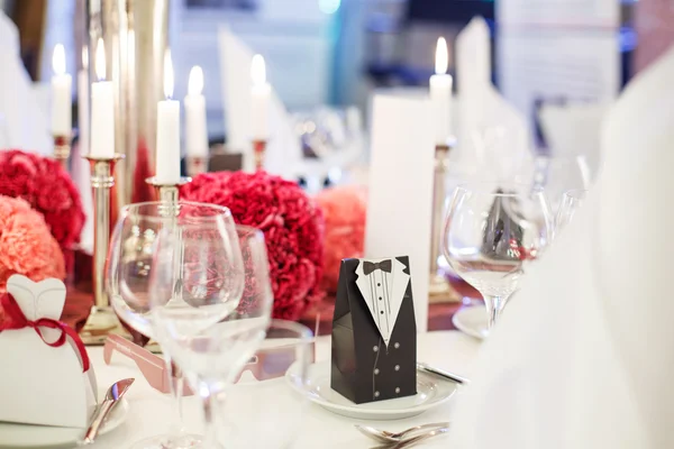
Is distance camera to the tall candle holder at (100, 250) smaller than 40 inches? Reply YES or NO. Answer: NO
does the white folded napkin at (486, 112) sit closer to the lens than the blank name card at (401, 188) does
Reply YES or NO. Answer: NO
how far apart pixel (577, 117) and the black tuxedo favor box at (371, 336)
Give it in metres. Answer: 1.372
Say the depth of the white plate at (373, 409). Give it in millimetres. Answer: 1019
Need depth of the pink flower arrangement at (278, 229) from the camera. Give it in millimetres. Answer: 1194
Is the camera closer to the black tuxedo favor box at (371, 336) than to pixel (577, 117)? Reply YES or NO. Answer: YES
